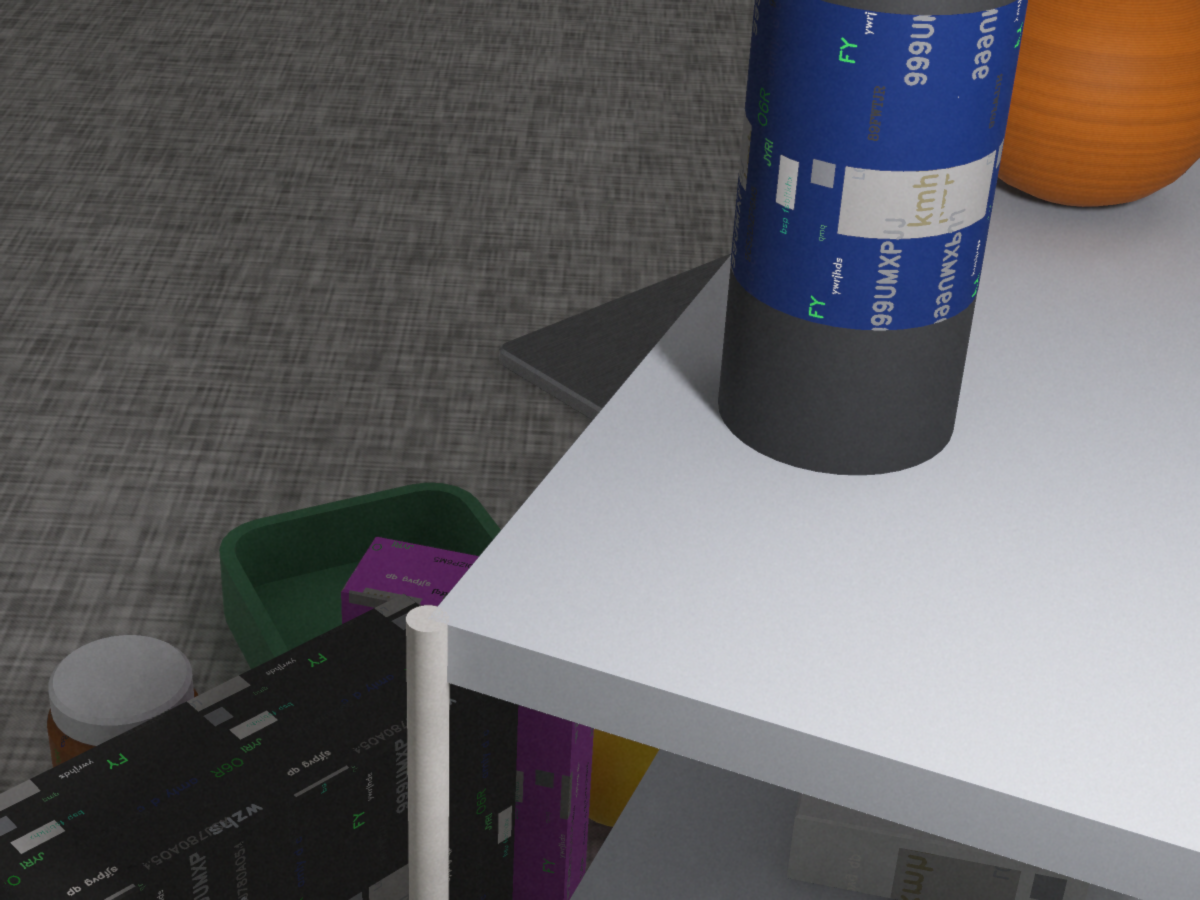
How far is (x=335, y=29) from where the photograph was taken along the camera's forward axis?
1691 mm

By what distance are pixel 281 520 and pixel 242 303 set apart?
0.316 m

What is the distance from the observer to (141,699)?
29.47 inches

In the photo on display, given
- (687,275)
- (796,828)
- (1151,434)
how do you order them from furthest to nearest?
(687,275), (796,828), (1151,434)

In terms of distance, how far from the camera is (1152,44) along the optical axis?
54.4 centimetres

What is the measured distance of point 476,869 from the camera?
64.7 cm

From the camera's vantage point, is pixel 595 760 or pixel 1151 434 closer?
pixel 1151 434

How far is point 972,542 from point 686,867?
187 millimetres

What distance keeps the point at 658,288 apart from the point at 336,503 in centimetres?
35.9

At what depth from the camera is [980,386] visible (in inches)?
19.55

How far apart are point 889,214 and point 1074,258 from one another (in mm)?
163

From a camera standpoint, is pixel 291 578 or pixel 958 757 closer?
pixel 958 757

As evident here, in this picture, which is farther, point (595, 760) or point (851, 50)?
point (595, 760)

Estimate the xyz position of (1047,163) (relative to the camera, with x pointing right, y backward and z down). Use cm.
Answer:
(13.3, -56.3, -8.5)

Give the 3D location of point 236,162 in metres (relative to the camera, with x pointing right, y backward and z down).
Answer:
(-0.276, -1.440, -0.219)

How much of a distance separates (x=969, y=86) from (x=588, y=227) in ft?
3.191

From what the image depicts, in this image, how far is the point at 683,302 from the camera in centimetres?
125.6

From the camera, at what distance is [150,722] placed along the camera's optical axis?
0.589 m

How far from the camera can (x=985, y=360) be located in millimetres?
509

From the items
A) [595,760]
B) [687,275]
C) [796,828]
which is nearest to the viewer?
[796,828]

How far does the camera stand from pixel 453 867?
63.7 centimetres

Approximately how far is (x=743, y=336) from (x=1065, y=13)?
16.9 centimetres

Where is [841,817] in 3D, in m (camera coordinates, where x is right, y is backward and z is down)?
(0.072, -0.561, 0.109)
